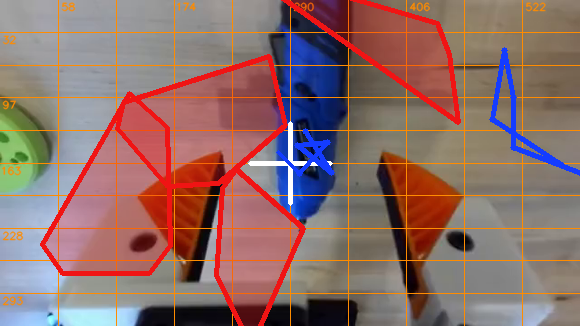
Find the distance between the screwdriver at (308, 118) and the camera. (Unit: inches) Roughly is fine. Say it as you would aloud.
nine inches
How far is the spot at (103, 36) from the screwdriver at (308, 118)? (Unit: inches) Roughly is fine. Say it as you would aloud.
seven inches
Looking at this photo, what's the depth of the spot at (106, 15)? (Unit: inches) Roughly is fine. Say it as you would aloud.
ten inches
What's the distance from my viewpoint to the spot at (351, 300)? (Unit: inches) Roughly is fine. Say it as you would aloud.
sixteen inches
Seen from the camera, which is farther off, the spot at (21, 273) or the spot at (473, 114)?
the spot at (21, 273)
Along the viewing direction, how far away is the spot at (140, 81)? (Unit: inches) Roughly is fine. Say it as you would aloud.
eleven inches
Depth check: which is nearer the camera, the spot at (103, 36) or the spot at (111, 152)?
the spot at (103, 36)
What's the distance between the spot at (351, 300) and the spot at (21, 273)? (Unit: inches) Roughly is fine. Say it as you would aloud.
fifteen inches
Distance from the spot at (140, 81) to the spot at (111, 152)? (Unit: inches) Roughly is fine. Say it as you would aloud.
three inches
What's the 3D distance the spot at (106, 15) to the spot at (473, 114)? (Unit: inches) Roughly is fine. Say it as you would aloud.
thirteen inches
